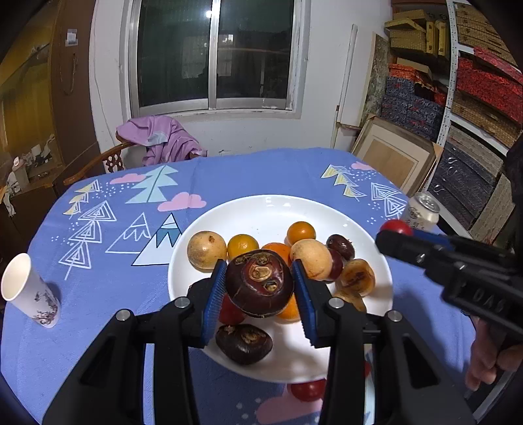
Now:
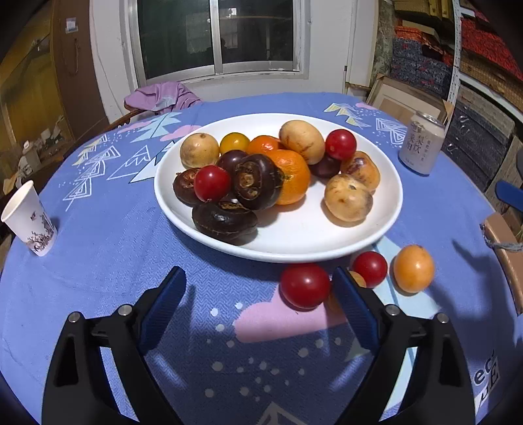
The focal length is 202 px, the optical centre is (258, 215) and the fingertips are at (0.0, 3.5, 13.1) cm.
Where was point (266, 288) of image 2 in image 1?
[277, 387]
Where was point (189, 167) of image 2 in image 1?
[199, 269]
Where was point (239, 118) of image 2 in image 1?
[242, 202]
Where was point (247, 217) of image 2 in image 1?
[265, 346]
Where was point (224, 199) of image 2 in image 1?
[243, 325]
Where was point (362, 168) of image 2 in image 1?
[361, 282]
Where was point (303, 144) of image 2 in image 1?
[314, 272]
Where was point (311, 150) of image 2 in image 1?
[321, 276]
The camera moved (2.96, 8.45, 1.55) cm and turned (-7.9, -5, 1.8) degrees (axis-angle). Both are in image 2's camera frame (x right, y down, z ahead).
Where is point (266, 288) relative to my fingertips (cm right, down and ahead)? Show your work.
Same point in image 1: (277, 387)
Lens distortion: too large to triangulate
Depth by eye ≈ 13.6 cm
Right of the camera ≈ 0.5 cm
Down from the camera ≈ 5.2 cm
From the fingertips = (right, down, depth) - fingertips = (0.5, 5.2, 13.6) - (0.0, 3.5, 13.1) = (0.5, 1.7, 0.5) cm
If I closed now, would that point be between the fingertips? maybe
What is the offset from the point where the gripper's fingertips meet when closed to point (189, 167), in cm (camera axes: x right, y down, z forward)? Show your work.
Same point in image 1: (199, 269)
Lens distortion: too large to triangulate
Depth by eye ≈ 22.0 cm
Right of the camera ≈ -8.0 cm
Down from the camera ≈ -5.6 cm
From the fingertips = (right, down, depth) - fingertips = (-8.0, -5.6, 22.0) - (0.0, 3.5, 13.1) = (-8.0, -9.1, 8.9) cm
If I closed now, would that point be between the fingertips? no
